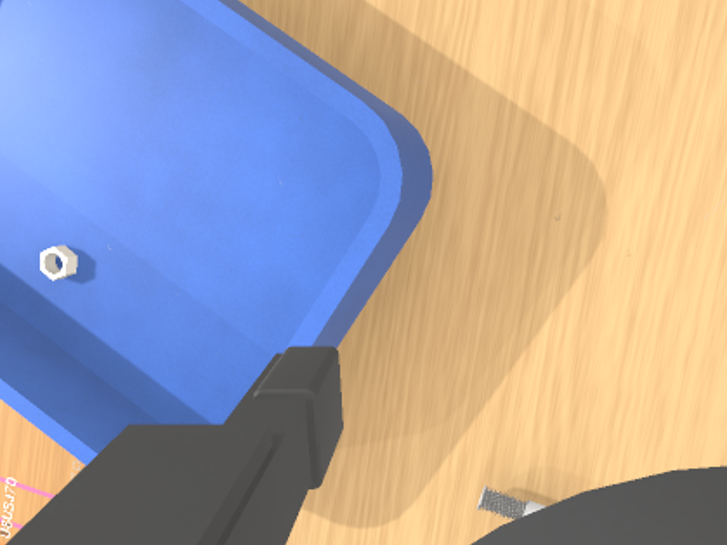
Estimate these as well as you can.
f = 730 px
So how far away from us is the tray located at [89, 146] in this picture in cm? About 24.8 cm
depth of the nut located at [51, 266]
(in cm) About 25.5 cm
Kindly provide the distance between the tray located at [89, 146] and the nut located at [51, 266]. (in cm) About 4.1 cm
